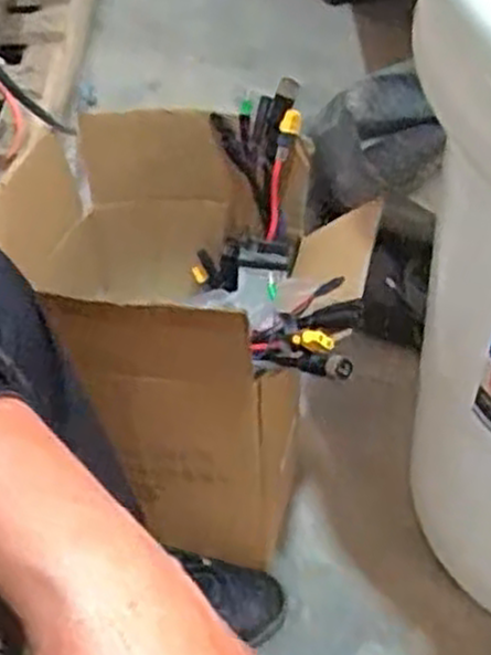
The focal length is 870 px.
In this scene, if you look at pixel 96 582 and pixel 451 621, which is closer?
pixel 96 582

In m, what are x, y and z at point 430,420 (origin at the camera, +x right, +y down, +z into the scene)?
(0.219, 0.110, 1.010)

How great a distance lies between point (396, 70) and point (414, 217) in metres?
0.32

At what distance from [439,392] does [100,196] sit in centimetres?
47.2

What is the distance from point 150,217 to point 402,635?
1.426 feet

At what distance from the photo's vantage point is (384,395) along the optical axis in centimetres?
101.0

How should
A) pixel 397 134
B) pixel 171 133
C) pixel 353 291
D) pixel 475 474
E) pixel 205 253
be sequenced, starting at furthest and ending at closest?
pixel 397 134
pixel 475 474
pixel 205 253
pixel 171 133
pixel 353 291

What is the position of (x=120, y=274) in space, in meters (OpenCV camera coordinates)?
(-0.107, -0.044, 0.762)

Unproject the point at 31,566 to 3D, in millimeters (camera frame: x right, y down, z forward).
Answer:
(-63, 70, 255)

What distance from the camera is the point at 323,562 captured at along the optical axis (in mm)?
811

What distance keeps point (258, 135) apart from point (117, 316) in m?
0.18

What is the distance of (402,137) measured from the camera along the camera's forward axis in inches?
48.10

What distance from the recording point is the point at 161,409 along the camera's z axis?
61.0 centimetres

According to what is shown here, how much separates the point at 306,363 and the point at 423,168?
74.3 centimetres

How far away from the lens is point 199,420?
61.3 cm

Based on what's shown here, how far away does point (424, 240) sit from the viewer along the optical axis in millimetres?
1010

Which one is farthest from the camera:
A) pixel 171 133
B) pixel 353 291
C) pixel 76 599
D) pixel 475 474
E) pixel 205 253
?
pixel 475 474

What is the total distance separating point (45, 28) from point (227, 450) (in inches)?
32.62

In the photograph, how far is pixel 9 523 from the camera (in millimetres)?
262

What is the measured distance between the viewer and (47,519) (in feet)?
0.88

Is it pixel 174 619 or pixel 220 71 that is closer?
pixel 174 619

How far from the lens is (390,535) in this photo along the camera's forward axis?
849 mm

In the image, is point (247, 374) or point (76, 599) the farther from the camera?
point (247, 374)
